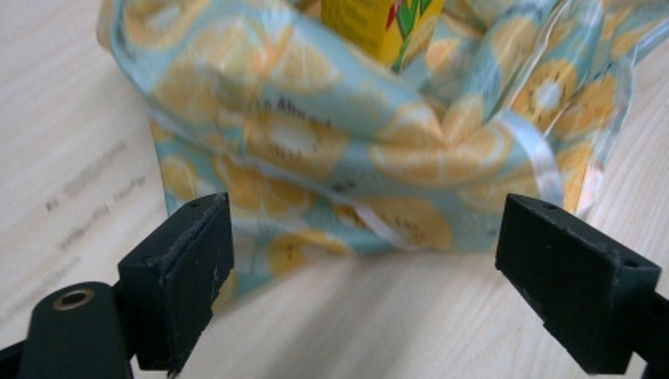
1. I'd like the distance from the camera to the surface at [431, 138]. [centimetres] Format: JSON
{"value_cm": 12}
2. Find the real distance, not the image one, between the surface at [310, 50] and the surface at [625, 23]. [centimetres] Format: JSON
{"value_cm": 20}
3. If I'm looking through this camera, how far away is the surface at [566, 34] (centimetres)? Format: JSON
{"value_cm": 17}
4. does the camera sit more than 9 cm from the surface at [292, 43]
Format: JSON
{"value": true}
